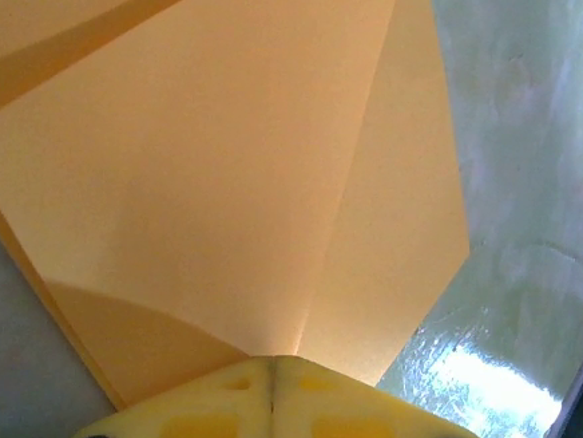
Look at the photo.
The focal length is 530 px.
closer to camera: point <322, 328> or point <559, 181>? Answer in JSON.
=> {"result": "point <322, 328>"}
farther from camera: point <252, 306> or point <131, 143>? Answer in JSON.
=> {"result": "point <252, 306>"}
Where along the depth axis is point <526, 164>, counting from the camera? Report lengths in cm. Answer in JSON.
=> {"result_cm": 17.4}
Camera-to-point <508, 82> range? Report lengths in cm. Answer in JSON.
=> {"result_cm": 15.3}
What's the length of the vector from point <559, 181> to point <252, 306>? Report lengths in cm. Answer in JSON.
=> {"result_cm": 16.0}
What's the camera depth reading for point <452, 172>? Report lengths in cm. Answer in JSON.
=> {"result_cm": 13.8}
Now find how far point <526, 164> is from point <508, 82>. Report lengths in cm. Answer in JSON.
=> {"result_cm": 3.3}
How distant is point <322, 328> from point <452, 172>? Report lengths in cm. Answer in JSON.
=> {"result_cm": 5.8}
